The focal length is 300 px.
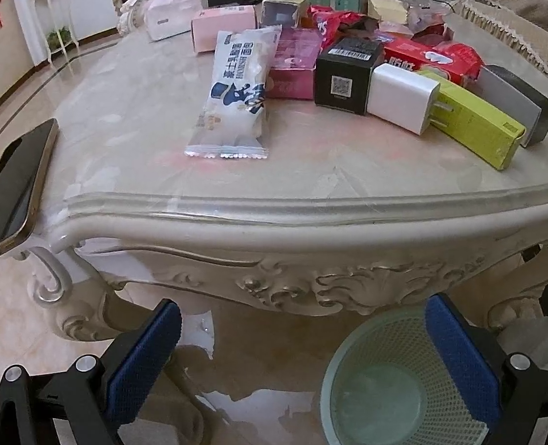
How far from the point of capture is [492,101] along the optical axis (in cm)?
19.3

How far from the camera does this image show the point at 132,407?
0.220 feet

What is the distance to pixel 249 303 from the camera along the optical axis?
0.306m

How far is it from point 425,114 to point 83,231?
0.241 metres

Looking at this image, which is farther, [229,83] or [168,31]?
[168,31]

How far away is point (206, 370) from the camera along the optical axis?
55.3cm

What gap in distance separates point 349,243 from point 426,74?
0.503 feet

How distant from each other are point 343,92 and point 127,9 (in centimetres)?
166.2

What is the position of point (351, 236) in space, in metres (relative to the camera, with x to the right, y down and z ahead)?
(0.041, 0.008, 0.155)

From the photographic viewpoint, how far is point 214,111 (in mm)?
180

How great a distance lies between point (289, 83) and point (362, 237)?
0.134 m

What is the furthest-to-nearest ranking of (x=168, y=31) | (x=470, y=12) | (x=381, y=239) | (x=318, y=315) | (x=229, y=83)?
1. (x=470, y=12)
2. (x=168, y=31)
3. (x=318, y=315)
4. (x=229, y=83)
5. (x=381, y=239)

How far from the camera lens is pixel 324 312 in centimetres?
31.1

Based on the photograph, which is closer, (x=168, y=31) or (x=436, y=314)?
(x=436, y=314)

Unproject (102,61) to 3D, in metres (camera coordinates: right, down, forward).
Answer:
(-0.282, -0.253, 0.375)

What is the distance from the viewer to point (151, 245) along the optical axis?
176 mm

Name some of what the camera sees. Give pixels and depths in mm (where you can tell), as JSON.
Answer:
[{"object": "pale green mesh plastic basket", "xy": [401, 411]}, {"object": "boxes", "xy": [420, 98], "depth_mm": 166}, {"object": "table", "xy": [303, 215], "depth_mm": 157}]

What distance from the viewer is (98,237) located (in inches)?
6.97
